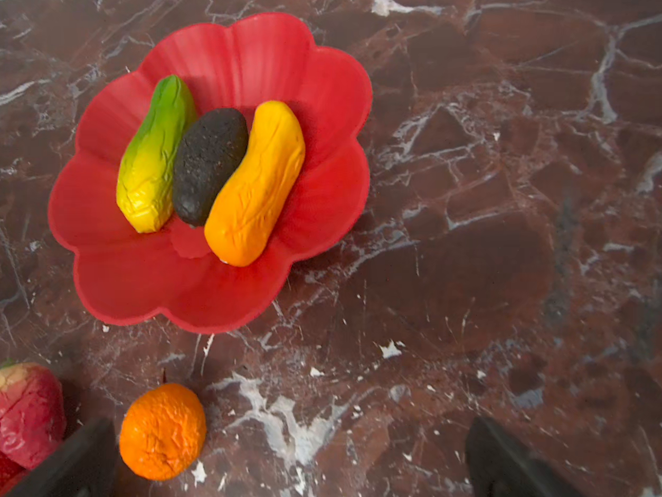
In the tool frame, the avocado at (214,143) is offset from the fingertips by 5.1 cm left, 2.0 cm up and 20.3 cm forward.
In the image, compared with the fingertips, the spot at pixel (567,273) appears higher.
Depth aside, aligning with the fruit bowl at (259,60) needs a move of 2.0 cm left and 7.0 cm up.
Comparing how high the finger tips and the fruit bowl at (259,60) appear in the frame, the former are lower.
